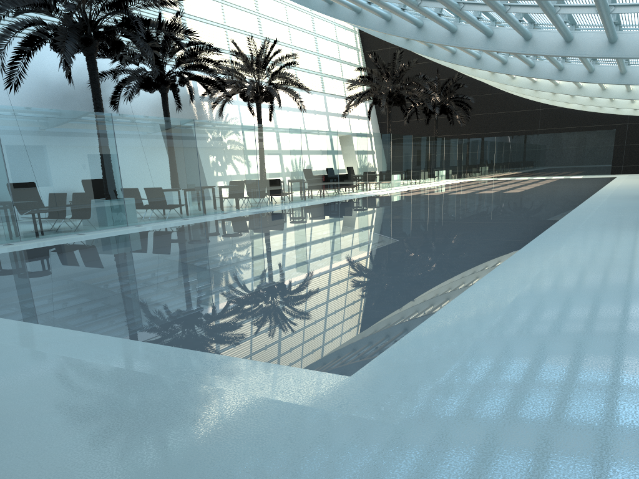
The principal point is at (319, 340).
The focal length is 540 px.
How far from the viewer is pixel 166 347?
4.19 meters

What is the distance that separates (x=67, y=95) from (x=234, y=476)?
2099cm

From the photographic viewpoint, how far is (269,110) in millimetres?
26332

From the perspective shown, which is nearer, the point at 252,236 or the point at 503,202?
the point at 252,236

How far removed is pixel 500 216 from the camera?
41.7 ft

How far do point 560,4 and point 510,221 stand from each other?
13.6ft

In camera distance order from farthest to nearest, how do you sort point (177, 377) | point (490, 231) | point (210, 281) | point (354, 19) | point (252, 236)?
point (354, 19) → point (252, 236) → point (490, 231) → point (210, 281) → point (177, 377)

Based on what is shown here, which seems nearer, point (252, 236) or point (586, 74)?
point (252, 236)

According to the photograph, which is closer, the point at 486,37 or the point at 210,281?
the point at 210,281

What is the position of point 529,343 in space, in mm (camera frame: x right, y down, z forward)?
(1467, 23, 3801)

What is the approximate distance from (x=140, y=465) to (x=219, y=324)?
8.09 feet

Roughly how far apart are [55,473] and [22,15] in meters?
21.2

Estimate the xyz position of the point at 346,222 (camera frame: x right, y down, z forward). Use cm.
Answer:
(63, -281, 1293)

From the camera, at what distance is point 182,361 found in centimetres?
384

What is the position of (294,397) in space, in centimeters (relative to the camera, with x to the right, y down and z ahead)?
(-15, 33, 313)

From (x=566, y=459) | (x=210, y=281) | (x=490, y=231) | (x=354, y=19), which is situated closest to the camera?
(x=566, y=459)

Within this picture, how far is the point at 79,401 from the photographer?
3.16m

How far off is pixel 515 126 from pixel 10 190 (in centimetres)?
3396

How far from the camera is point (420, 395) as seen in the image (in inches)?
121

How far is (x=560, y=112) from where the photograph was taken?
3498 cm

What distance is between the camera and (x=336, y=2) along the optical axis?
46.8 feet

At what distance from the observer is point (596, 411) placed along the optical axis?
9.05ft

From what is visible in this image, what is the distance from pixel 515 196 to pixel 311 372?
17787mm
